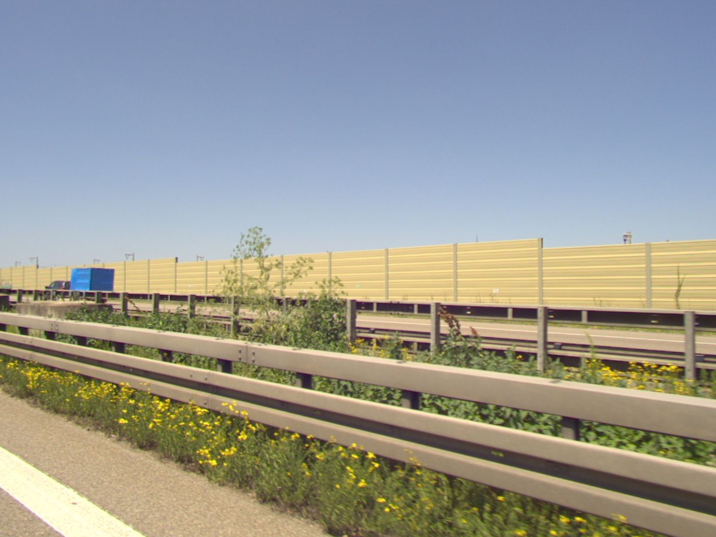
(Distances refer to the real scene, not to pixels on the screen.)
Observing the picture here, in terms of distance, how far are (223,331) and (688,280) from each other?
22216mm

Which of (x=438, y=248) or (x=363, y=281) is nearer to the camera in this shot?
(x=438, y=248)

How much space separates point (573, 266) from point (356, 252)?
14.2 m

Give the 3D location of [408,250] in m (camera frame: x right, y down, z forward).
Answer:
(3.08, -1.07, 33.37)

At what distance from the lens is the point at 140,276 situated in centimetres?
5504

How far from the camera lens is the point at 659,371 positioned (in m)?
4.87

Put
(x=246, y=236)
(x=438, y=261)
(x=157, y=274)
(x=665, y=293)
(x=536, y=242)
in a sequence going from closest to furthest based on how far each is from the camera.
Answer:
(x=246, y=236) → (x=665, y=293) → (x=536, y=242) → (x=438, y=261) → (x=157, y=274)

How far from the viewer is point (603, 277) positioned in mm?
25882

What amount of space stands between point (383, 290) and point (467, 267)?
20.1ft

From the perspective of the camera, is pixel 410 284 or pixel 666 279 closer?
pixel 666 279

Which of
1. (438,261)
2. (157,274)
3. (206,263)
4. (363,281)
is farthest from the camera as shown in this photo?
(157,274)

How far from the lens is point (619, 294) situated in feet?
83.3

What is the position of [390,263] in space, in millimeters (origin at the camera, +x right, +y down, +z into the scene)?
(2012, -299, 34196)

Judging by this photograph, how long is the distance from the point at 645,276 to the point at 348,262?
18.1 meters

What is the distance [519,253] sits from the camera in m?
28.6

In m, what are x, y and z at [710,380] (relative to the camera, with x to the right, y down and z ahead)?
(2.58, 0.80, 4.01)

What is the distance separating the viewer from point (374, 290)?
115ft

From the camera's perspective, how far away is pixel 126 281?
3733 centimetres

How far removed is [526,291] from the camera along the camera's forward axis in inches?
1117

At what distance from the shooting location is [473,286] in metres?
30.4

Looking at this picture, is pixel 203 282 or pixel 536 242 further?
pixel 203 282

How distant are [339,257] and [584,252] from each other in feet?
53.3

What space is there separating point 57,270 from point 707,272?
70.2 m
